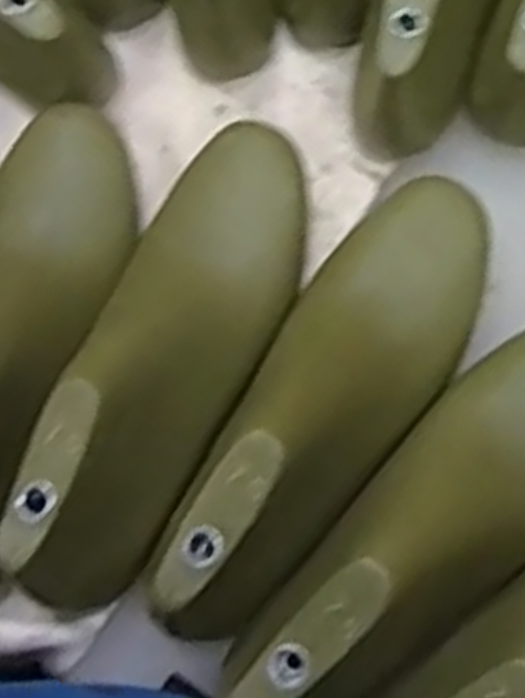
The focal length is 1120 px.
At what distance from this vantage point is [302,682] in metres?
0.465

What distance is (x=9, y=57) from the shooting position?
581mm

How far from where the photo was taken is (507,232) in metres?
0.589

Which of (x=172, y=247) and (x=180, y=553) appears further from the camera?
(x=172, y=247)

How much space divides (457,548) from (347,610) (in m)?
0.085

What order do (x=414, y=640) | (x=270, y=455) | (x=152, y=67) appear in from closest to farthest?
(x=270, y=455) → (x=414, y=640) → (x=152, y=67)

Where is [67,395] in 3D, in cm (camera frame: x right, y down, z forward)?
(-8.2, 1.8, 49.1)

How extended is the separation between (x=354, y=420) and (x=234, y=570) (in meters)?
0.085

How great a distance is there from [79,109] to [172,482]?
0.202 metres

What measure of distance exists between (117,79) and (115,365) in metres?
0.188

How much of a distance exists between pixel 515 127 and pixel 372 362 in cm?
15.8

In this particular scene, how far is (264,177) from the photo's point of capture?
562 mm

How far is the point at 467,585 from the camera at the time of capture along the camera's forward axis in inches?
20.70

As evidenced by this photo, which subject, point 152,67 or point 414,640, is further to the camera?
point 152,67

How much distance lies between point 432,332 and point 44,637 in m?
0.225

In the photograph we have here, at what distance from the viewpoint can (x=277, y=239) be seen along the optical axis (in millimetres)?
559

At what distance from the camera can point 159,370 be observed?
52.2 centimetres

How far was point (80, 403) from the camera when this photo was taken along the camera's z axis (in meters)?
0.490

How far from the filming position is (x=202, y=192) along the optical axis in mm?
563

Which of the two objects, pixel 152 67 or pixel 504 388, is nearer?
pixel 504 388

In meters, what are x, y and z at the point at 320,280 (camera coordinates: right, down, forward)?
(0.029, -0.033, 0.550)

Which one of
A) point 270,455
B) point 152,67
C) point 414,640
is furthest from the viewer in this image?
point 152,67

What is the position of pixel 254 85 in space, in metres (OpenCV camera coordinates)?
(-0.005, -0.147, 0.614)
